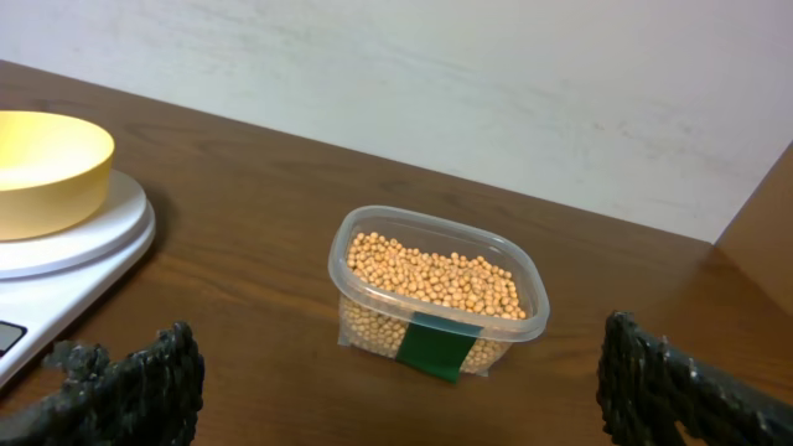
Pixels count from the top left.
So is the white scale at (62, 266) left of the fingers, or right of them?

Left

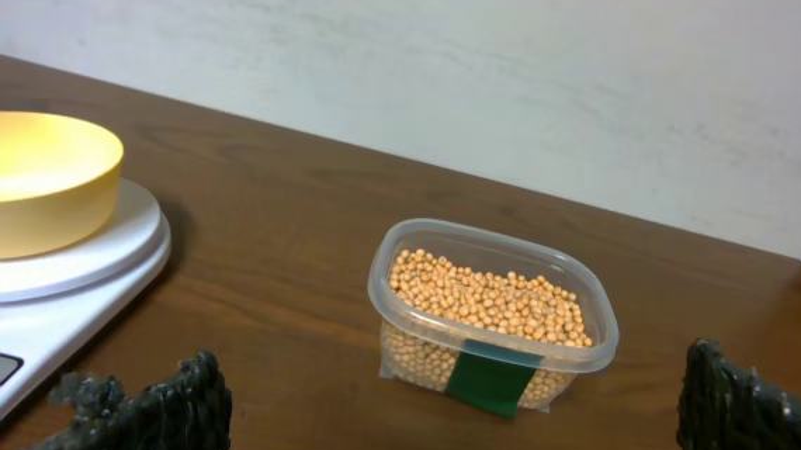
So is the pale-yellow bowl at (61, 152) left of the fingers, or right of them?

Left

